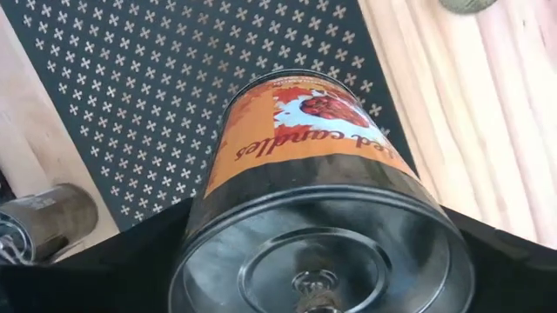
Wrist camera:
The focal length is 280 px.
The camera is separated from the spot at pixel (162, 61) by 18.8 cm.
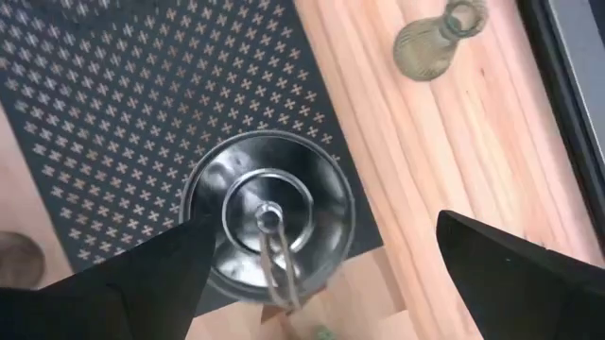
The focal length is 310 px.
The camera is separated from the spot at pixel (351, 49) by 35.4 cm.
